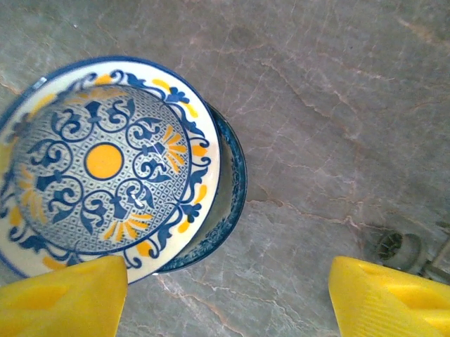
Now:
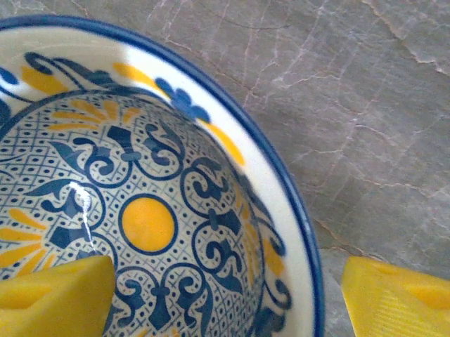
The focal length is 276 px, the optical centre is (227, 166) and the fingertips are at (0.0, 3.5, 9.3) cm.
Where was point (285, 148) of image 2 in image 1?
[242, 144]
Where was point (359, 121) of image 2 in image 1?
[279, 132]
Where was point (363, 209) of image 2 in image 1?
[282, 178]
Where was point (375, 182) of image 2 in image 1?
[288, 164]
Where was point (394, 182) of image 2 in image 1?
[297, 164]
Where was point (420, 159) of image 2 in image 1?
[309, 153]
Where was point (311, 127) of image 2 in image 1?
[255, 134]
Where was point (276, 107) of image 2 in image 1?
[238, 122]
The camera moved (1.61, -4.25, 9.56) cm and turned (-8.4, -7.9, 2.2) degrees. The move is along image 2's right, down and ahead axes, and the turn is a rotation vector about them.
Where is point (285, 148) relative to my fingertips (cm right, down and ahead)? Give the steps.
In image 1: (242, 144)
Lens distortion: small
Without the rotation = (242, 144) rotated by (8.4, 7.9, -2.2) degrees = (280, 100)
Disparity in y = 100 - 148 = -48 px
Pixels from centre = 100 - 166 = -66 px
Depth = (focal length * move down - pixels from centre * move ahead) / disparity = (276 * (-4.25) - (-66) * 9.56) / (-48) = (-1173 - (-630.96)) / (-48) = -542.04 / (-48) = 11.3 cm
Right of the camera = (x - centre x) * depth / focal length = (285 - 227) * 11.3 / 276 = 2.4 cm
Down from the camera = (y - centre y) * depth / focal length = (148 - 166) * 11.3 / 276 = -0.7 cm
Offset = (right, down, depth) - fingertips = (2.4, -0.7, 11.3) - (0.0, 3.5, 9.3) = (2.4, -4.2, 2.0) cm
Between the fingers? no
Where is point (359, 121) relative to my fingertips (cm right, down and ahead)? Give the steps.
In image 1: (279, 132)
Lens distortion: small
Without the rotation = (279, 132) rotated by (8.4, 7.9, -2.2) degrees = (320, 85)
Disparity in x = 320 - 359 = -39 px
Pixels from centre = 320 - 227 = 93 px
Depth = (focal length * move right - pixels from centre * move ahead) / disparity = (276 * 1.61 - 93 * 9.56) / (-39) = (444.36 - 889.08) / (-39) = -444.72 / (-39) = 11.4 cm
Right of the camera = (x - centre x) * depth / focal length = (359 - 227) * 11.4 / 276 = 5.5 cm
Down from the camera = (y - centre y) * depth / focal length = (121 - 166) * 11.4 / 276 = -1.9 cm
Offset = (right, down, depth) - fingertips = (5.5, -1.9, 11.4) - (0.0, 3.5, 9.3) = (5.5, -5.4, 2.1) cm
Between the fingers? no
